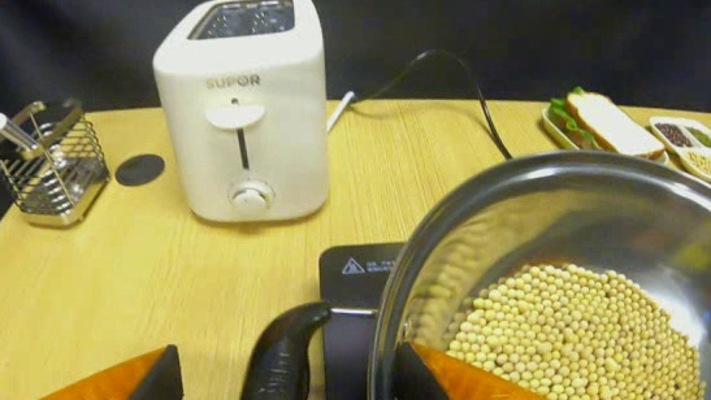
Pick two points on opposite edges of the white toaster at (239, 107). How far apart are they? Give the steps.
Real span ≈ 10.5 cm
Opposite edges: (164, 111), (324, 104)
Span in pixels = √((324 - 164)² + (111 - 104)²) = 160 px
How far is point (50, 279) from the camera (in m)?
0.28
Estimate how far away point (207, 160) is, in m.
0.28
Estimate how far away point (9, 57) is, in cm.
48.7
